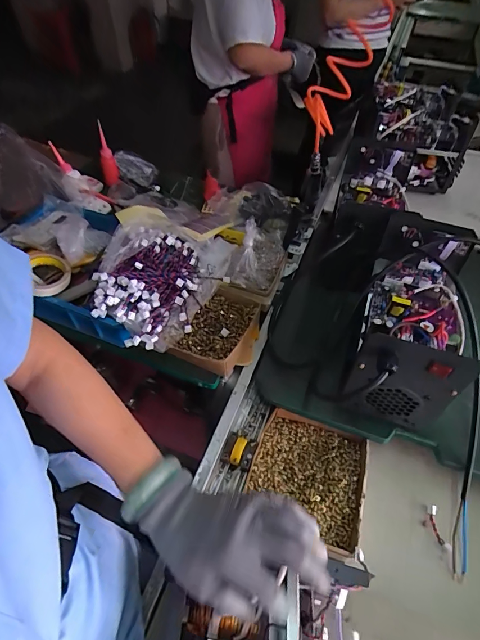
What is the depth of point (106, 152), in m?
1.038
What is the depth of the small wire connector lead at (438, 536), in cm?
62.3
